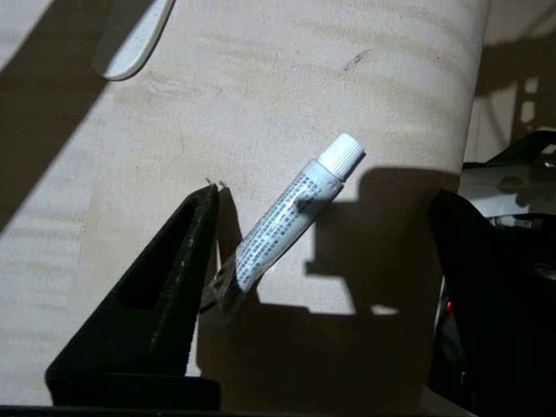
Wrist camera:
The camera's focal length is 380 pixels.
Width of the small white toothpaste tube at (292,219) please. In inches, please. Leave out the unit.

0.5

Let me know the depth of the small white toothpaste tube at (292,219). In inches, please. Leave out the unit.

4.6

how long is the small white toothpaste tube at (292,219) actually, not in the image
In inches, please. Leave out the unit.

2.9

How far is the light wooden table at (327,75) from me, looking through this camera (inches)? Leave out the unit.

5.0

